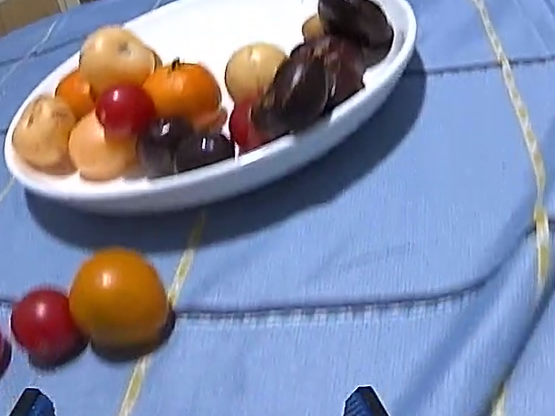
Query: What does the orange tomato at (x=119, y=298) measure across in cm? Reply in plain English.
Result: For the orange tomato at (x=119, y=298), the width is 4 cm.
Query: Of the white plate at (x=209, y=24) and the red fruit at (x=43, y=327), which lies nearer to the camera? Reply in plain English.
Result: Between the white plate at (x=209, y=24) and the red fruit at (x=43, y=327), the one more in the foreground is the red fruit.
